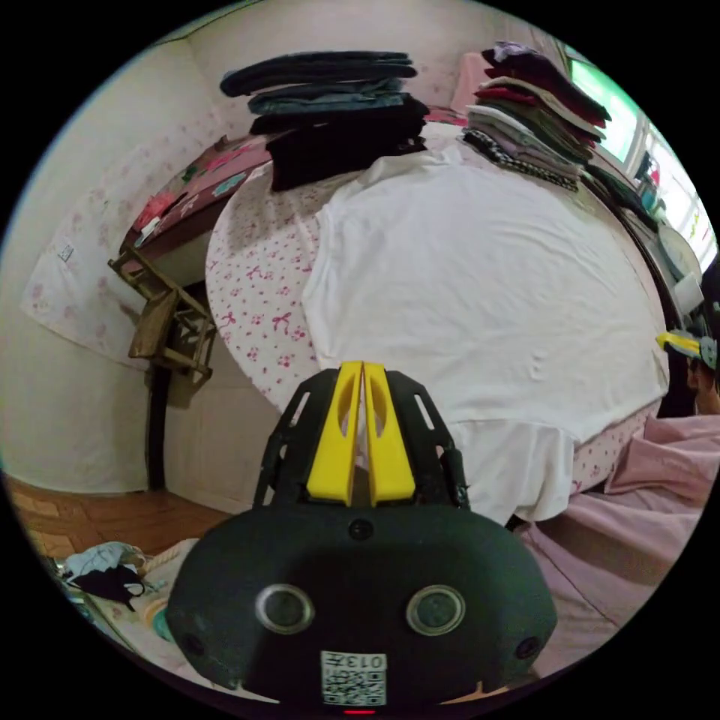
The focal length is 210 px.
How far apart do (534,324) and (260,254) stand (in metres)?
0.400

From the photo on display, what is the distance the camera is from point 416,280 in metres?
0.236

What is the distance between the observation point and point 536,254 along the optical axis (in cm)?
23.3

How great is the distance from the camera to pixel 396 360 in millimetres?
210

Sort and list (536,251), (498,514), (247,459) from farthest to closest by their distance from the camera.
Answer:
(247,459) > (536,251) > (498,514)

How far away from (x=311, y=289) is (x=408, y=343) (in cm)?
13.5

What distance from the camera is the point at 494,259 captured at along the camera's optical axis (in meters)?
0.236

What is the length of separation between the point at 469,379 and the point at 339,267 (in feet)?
0.670

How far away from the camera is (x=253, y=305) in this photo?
0.253m

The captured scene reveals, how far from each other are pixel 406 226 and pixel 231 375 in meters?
1.209

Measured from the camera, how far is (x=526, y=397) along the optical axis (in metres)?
0.181

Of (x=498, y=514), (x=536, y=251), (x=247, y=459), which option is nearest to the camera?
(x=498, y=514)

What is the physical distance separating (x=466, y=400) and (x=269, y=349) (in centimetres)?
22.0

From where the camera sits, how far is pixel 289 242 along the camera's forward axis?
28.4 cm

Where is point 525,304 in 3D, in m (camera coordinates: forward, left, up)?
(0.212, -0.204, 0.078)

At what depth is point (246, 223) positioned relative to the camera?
325mm

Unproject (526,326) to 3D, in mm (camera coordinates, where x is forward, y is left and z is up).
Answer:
(203, -194, 47)

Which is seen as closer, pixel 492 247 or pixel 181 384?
pixel 492 247

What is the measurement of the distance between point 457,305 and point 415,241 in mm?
114

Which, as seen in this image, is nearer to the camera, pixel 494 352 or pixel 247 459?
pixel 494 352

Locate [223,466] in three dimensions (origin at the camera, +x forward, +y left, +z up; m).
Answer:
(0.962, 0.795, -0.564)

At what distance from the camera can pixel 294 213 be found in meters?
0.310

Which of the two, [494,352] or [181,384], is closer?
[494,352]
